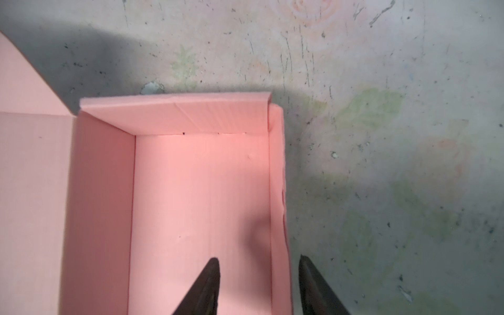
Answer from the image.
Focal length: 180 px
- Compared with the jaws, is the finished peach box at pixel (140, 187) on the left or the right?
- Left
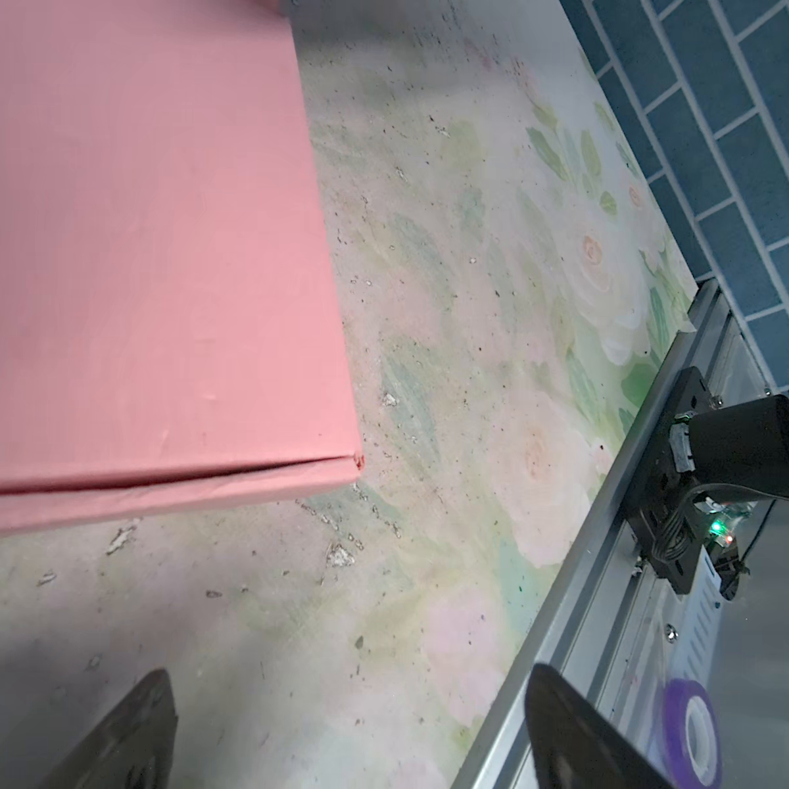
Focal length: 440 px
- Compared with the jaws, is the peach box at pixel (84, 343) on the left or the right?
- Left
